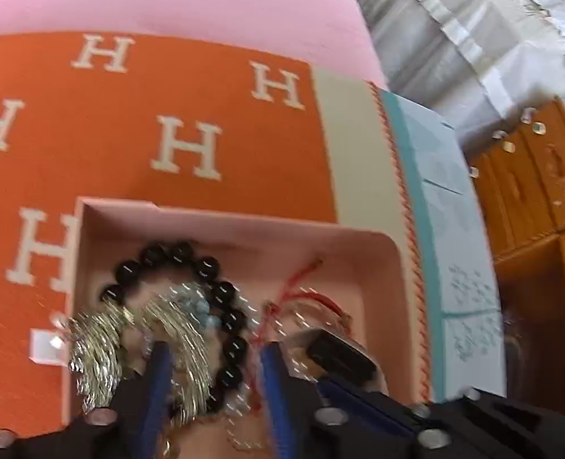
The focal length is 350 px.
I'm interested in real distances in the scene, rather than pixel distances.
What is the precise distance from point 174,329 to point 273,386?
80 millimetres

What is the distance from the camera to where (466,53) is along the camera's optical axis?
93.2 centimetres

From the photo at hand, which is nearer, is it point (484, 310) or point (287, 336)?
point (287, 336)

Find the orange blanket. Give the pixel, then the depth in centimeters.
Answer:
(2, 129), 17.5 centimeters

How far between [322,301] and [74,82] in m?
0.24

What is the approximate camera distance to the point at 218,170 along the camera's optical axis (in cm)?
22.7

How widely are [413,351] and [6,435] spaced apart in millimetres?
191

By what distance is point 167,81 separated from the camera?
243 millimetres

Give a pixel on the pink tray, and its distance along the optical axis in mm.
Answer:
(385,264), 211 mm

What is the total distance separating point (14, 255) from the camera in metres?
0.15

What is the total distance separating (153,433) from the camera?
7.2 cm

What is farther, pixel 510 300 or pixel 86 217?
pixel 510 300

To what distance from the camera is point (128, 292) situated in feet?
0.55

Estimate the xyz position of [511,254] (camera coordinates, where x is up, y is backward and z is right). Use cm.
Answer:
(-5.7, -87.5, 69.8)

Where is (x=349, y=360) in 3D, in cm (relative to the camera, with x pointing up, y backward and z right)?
(-6.9, -17.5, 3.8)

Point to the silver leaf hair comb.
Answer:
[109, 348]

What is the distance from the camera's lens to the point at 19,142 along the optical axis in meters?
0.18

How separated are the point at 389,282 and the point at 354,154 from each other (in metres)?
0.12

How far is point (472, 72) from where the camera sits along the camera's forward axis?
36.64 inches

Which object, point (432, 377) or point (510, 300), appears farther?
point (510, 300)
